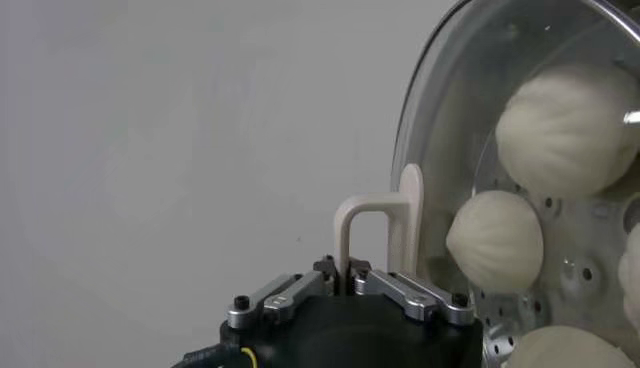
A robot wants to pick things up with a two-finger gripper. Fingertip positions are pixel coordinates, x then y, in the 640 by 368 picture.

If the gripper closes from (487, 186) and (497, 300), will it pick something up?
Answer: Yes

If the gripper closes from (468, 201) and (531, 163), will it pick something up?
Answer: No

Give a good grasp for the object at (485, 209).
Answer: [[487, 185], [518, 298]]

